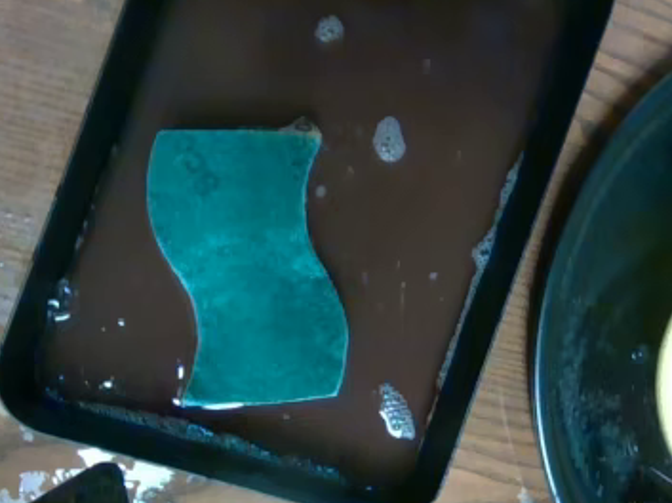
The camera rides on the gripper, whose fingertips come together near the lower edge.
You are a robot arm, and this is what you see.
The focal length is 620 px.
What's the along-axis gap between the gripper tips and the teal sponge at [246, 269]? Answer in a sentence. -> The gripper's remaining advance to be level with the teal sponge at [246, 269] is 18.1 centimetres.
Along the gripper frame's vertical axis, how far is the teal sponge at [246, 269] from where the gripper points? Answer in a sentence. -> In the tool frame, the vertical correction needed to align with the teal sponge at [246, 269] is 4.5 centimetres down.
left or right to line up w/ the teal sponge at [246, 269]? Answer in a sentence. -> To reach the teal sponge at [246, 269], the hand has to go left.
